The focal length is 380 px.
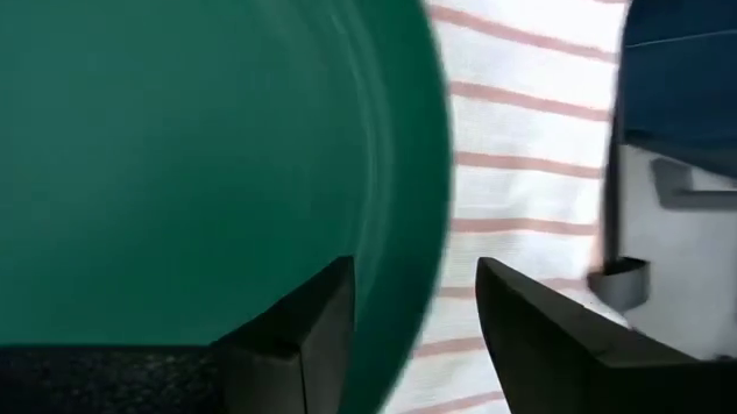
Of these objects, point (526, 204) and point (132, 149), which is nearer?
point (132, 149)

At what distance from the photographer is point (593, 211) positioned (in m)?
0.228

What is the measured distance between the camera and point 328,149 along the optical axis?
0.522 ft

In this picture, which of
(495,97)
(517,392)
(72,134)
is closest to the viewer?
(517,392)

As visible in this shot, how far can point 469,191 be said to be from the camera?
195mm

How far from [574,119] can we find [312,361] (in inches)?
8.48

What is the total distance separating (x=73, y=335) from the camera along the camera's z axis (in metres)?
0.131

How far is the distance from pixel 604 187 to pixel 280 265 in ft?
0.656

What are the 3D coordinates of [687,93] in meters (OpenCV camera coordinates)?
(0.367, -0.131, 0.429)

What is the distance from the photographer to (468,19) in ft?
0.606

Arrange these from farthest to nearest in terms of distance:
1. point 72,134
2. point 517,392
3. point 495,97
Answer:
1. point 495,97
2. point 72,134
3. point 517,392

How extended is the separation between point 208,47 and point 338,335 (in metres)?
0.118

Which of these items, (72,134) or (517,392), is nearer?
(517,392)

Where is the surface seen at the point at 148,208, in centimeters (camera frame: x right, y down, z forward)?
(-8.1, 0.1, 13.7)

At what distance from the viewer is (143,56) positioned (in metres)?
0.133

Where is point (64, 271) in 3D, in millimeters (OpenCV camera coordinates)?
(-105, 22, 129)

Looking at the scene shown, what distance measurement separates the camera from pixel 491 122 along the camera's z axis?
0.644ft

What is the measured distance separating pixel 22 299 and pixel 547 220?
0.788 ft

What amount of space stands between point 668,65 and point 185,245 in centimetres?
52.5

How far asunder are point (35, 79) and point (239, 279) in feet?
0.312

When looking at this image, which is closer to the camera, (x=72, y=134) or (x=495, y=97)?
(x=72, y=134)

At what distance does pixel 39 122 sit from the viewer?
12.3 centimetres

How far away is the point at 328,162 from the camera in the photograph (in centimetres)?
16.0
